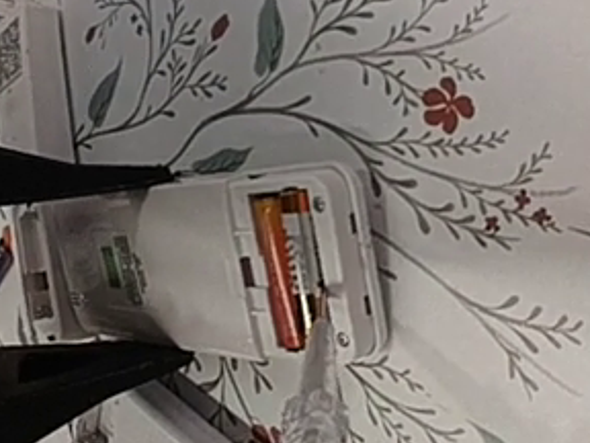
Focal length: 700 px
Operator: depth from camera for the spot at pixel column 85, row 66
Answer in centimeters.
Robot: It's roughly 28 centimeters from the lens.
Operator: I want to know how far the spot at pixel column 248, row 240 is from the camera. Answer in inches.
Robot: 8 inches or so.
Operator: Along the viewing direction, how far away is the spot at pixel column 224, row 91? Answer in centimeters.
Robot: The spot at pixel column 224, row 91 sits about 23 centimeters away.
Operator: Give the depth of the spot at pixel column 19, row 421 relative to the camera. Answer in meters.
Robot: Depth: 0.19 meters.
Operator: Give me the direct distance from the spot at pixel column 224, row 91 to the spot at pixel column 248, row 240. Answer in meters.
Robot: 0.06 meters or so.
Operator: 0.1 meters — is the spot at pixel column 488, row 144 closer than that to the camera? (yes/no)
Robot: no
